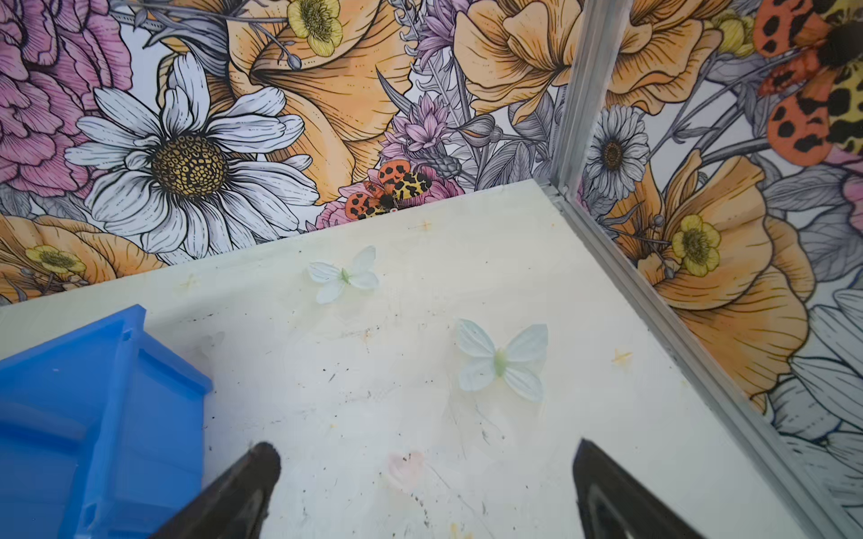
Q: How far sideways must you move the gripper to be aligned with the blue bin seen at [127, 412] in centimetres?
A: 21.5 cm to the left
Q: How far does the hand have to reach forward to get level with the blue bin in centimetres?
A: 9.7 cm
